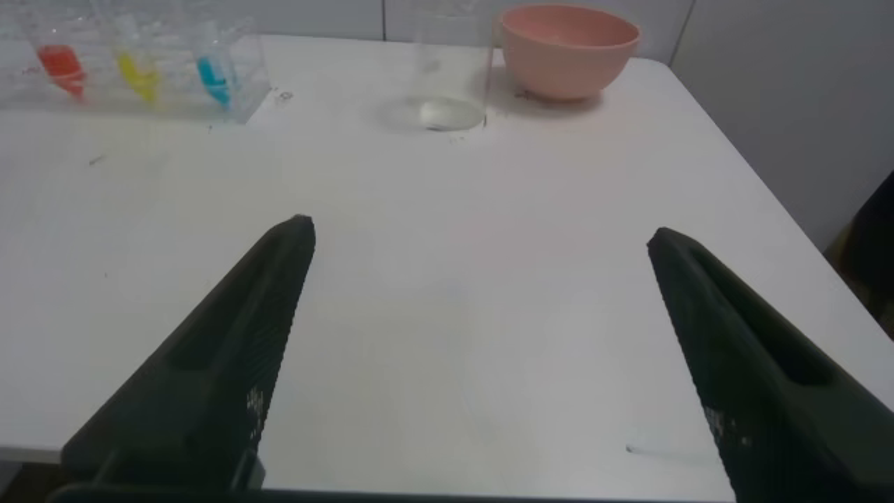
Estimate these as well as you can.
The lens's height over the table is 22 cm.
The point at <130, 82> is 3 cm above the table.
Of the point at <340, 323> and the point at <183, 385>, the point at <183, 385> is higher.
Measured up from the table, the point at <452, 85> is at 4 cm.
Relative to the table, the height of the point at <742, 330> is 15 cm.
